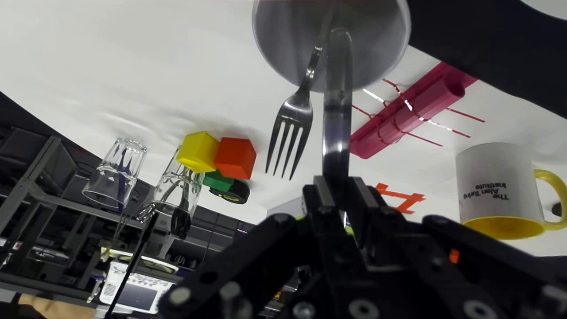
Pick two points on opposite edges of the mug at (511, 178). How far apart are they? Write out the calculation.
Actual span ≈ 12.1 cm
Edge pixels: (509, 143), (515, 239)
Apparent span = sqrt((515 - 509)^2 + (239 - 143)^2) = 96 px
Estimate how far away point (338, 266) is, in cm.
8.7
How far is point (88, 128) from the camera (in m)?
0.582
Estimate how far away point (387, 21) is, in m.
0.177
